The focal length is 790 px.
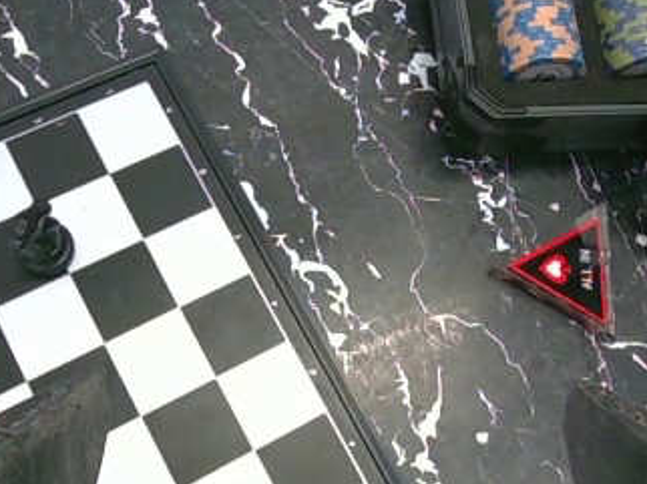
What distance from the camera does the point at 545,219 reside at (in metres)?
0.40

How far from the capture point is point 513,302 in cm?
38.7

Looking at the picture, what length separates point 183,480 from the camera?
325 millimetres

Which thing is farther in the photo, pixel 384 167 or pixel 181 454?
pixel 384 167

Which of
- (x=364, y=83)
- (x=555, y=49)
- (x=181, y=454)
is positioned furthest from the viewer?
(x=364, y=83)

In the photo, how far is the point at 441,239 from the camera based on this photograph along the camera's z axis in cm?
39.5

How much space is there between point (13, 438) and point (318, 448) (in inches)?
9.43

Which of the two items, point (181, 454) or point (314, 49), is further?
point (314, 49)

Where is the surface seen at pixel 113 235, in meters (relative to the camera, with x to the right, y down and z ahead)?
(-0.094, -0.002, 0.357)

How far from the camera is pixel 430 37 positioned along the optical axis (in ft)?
1.42

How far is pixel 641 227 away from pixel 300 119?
18.6 centimetres

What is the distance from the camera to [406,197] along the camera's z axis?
0.40 meters

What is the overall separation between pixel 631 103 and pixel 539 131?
44 millimetres

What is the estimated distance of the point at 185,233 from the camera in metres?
0.36

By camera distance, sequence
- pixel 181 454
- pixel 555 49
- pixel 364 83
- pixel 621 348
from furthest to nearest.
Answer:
1. pixel 364 83
2. pixel 621 348
3. pixel 555 49
4. pixel 181 454

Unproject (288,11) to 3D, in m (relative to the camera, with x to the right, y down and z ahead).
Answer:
(-0.018, -0.122, 0.429)

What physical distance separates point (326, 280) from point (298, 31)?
0.450 ft

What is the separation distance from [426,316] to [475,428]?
0.192 ft

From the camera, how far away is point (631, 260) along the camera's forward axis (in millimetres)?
401

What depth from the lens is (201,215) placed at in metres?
0.36

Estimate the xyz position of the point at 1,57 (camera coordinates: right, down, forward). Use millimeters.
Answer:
(-161, -92, 404)

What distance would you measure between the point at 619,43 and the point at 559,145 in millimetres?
56

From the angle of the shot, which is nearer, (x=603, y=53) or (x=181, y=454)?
(x=181, y=454)
